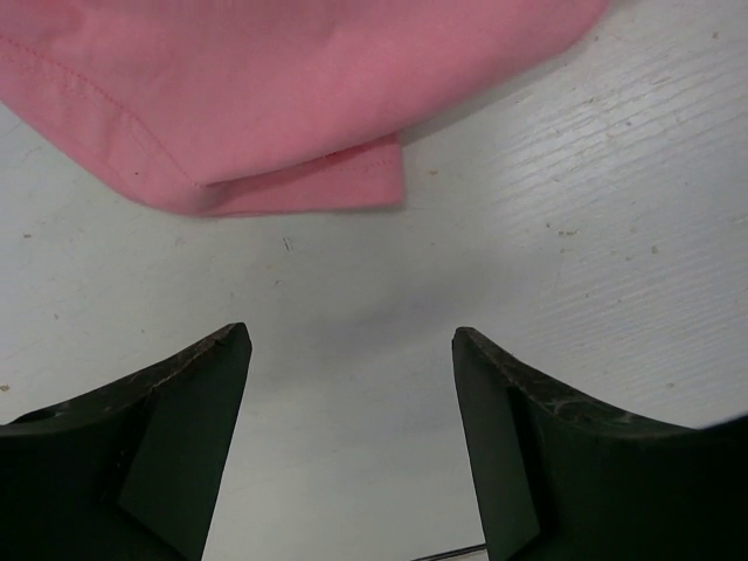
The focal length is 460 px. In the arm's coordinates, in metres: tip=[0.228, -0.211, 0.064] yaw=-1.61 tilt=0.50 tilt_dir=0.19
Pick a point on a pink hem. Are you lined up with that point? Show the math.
Pink hem: pixel (292, 187)
Going straight down, the gripper lands at: (368, 278)
Gap right in the picture ≈ -0.028 m
Gap up in the picture ≈ 0.040 m
Picture right, in the arm's axes = (cos(yaw), sin(yaw)) = (cos(-1.61), sin(-1.61)) = (-0.039, -0.999)
Picture up, in the arm's axes = (-sin(yaw), cos(yaw)) = (0.999, -0.039)
Move = gap right × picture right + gap up × picture up = -0.028 × (-0.039, -0.999) + 0.040 × (0.999, -0.039) = (0.041, 0.026) m
Target = tip + move = (0.228, -0.211) + (0.041, 0.026) = (0.269, -0.185) m
Distance to move = √(0.041² + 0.026²) = 0.049 m
Lined up (within 0.02 m)? 0.049 ≥ 0.02, so no
